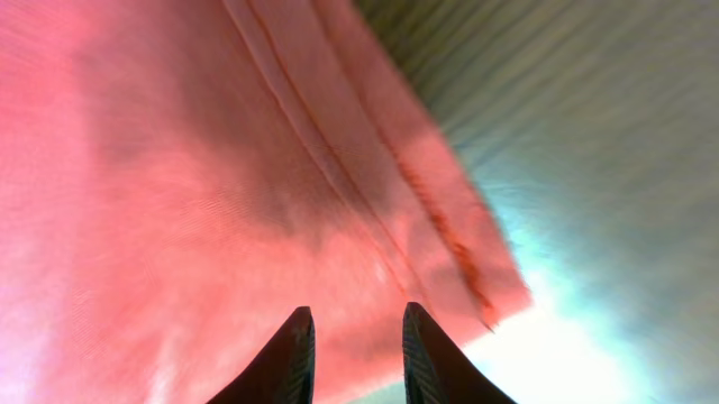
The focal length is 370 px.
Operator: Is the point at (67, 278) nearer to the point the photo was taken from than the point at (640, 61)?
Robot: No
Operator: Tell me the distance from the viewpoint to the point at (322, 221). [centimeters]
Robot: 11 centimetres
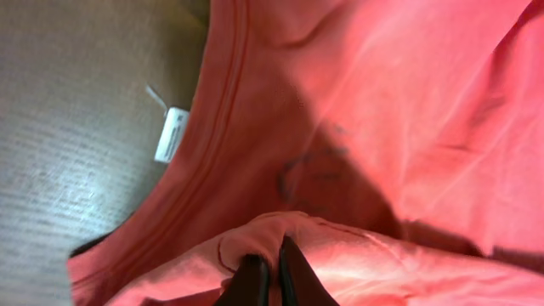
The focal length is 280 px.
Operator: Is the point at (91, 114) nearer to the point the photo was taken from than the point at (497, 214)?
Robot: Yes
Operator: Tell me the distance from the viewpoint to the point at (99, 27). [centimeters]
Robot: 14 centimetres
